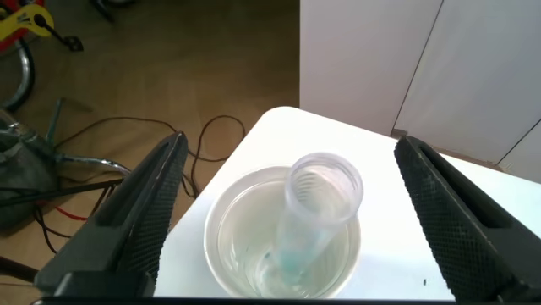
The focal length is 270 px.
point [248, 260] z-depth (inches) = 5.4
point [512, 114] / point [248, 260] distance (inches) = 43.6
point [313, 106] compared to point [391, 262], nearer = point [391, 262]
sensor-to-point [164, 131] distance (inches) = 55.5
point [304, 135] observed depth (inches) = 11.3
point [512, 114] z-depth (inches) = 34.5
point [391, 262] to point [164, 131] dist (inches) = 53.8
